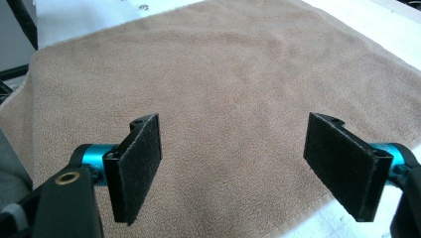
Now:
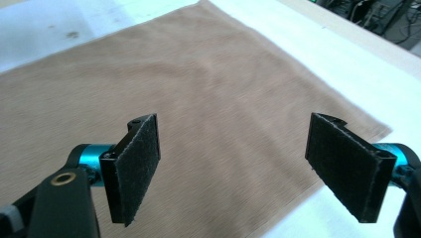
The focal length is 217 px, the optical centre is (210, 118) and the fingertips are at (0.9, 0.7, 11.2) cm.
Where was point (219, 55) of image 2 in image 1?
[291, 29]
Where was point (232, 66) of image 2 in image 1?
[305, 40]
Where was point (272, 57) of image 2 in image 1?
[343, 34]
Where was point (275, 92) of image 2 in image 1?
[351, 65]
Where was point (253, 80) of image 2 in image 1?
[328, 53]
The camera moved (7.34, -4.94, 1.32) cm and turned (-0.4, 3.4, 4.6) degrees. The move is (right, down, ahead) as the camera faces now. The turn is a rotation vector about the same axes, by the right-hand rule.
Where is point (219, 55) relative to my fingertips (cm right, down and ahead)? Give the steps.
Match in image 1: (291, 29)
Lens distortion: small
With the camera's turn undone = (291, 29) rotated by (0.4, -3.4, -4.6) degrees = (270, 23)
Parallax in x = 270 − 219 = 51 px
Pixels from centre = 270 − 210 = 60 px
Depth = (focal length × move right − pixels from centre × move ahead) / parallax = (217 × 7.34 − 60 × 1.32) / 51 = (1592.78 − 79.2) / 51 = 1513.58 / 51 = 29.7 cm
Right of the camera = (x − centre x) × depth / focal length = (219 − 210) × 29.7 / 217 = 1.2 cm
Down from the camera = (y − centre y) × depth / focal length = (55 − 118) × 29.7 / 217 = -8.6 cm
From the fingertips = (right, down, depth) − fingertips = (1.2, -8.6, 29.7) − (0.9, 0.7, 11.2) = (0.3, -9.3, 18.5) cm
Is that point where the fingertips would close? no
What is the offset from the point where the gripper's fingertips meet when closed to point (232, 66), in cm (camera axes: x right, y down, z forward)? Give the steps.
Match in image 1: (305, 40)
Lens distortion: small
With the camera's turn undone = (305, 40) rotated by (0.4, -3.4, -4.6) degrees = (284, 33)
Parallax in x = 284 − 232 = 52 px
Pixels from centre = 284 − 210 = 74 px
Depth = (focal length × move right − pixels from centre × move ahead) / parallax = (217 × 7.34 − 74 × 1.32) / 52 = (1592.78 − 97.68) / 52 = 1495.1 / 52 = 28.8 cm
Right of the camera = (x − centre x) × depth / focal length = (232 − 210) × 28.8 / 217 = 2.9 cm
Down from the camera = (y − centre y) × depth / focal length = (66 − 118) × 28.8 / 217 = -6.9 cm
From the fingertips = (right, down, depth) − fingertips = (2.9, -6.9, 28.8) − (0.9, 0.7, 11.2) = (2.0, -7.6, 17.6) cm
Is that point where the fingertips would close? no
